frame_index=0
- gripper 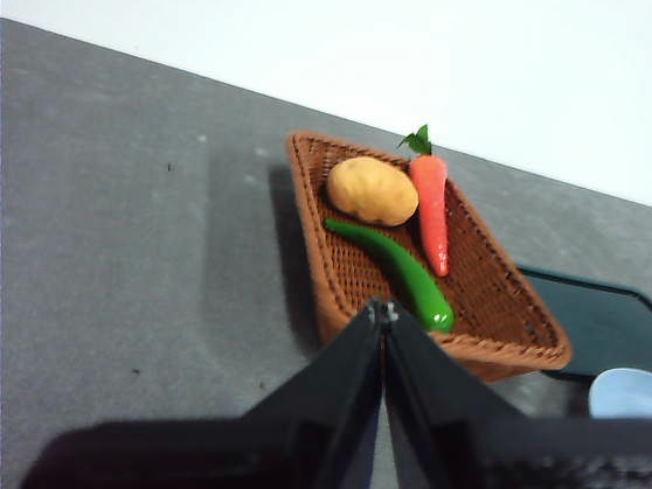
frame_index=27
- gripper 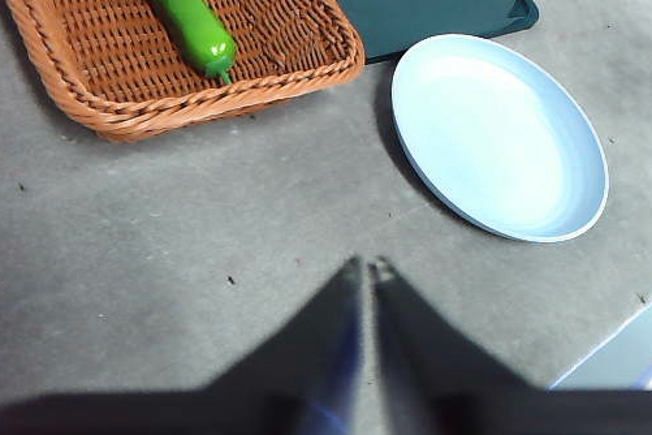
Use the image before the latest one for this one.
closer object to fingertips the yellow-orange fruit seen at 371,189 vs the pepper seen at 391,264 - The pepper.
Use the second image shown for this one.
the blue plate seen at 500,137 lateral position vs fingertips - Right by 4 in.
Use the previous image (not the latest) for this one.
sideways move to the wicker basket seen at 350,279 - Left by 1 in.
